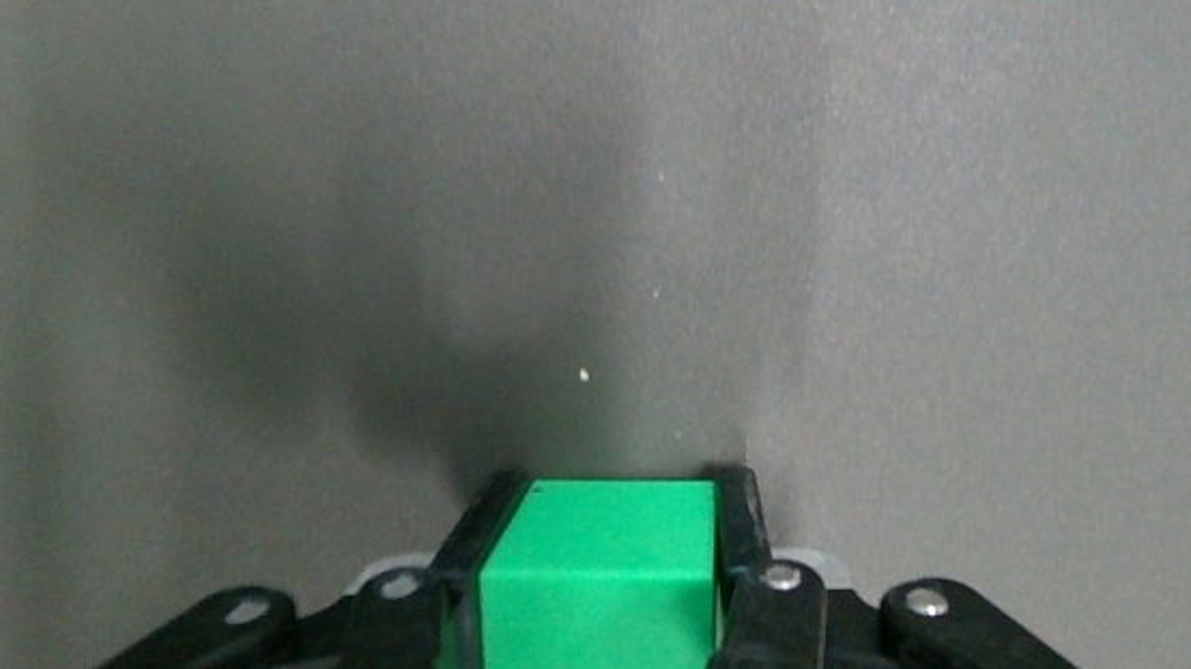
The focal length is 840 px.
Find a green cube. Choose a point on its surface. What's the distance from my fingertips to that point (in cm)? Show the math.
Where the fingertips would meet: at (620, 552), depth ≈ 16.4 cm
Green cube: at (596, 581), depth ≈ 12.3 cm
Forward = object depth - fingertip depth = 12.3 - 16.4 = -4.1 cm
Right of the fingertips ≈ -0.1 cm
Down from the fingertips ≈ -1.1 cm
Total distance = √(forward² + right² + down²) = √((-4.1)² + (-0.1)² + (-1.1)²) = 4.2 cm
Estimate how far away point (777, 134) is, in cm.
15.3
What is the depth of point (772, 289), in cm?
15.6
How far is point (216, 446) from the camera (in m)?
0.152
